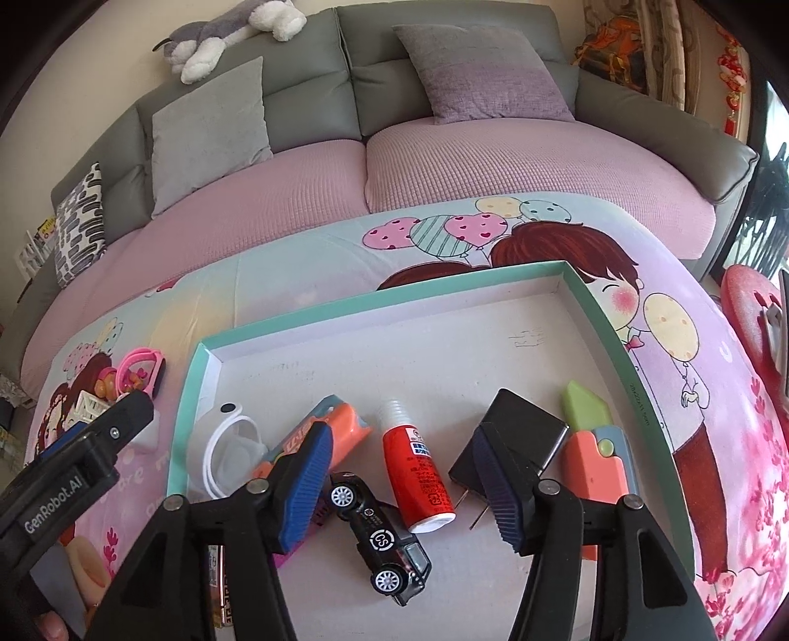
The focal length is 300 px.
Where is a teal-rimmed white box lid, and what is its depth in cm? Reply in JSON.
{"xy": [395, 296], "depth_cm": 20.3}
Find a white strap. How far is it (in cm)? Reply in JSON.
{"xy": [227, 444], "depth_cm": 16.8}
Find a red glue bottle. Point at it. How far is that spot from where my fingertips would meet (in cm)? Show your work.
Where the fingertips would meet: at (402, 432), depth: about 12.9 cm
Red glue bottle: at (419, 474), depth: about 12.9 cm
Forward = object depth - fingertip depth = 12.9 - 12.9 = 0.0 cm
Right of the fingertips: about 0.8 cm
Down from the fingertips: about 2.0 cm
Straight-line distance = sqrt(forward^2 + right^2 + down^2) = sqrt(0.0^2 + 0.8^2 + 2.0^2) = 2.2 cm
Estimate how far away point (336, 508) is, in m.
0.121
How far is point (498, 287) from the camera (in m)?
0.202
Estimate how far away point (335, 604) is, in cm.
11.6
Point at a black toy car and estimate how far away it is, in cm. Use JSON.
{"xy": [385, 538], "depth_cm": 11.3}
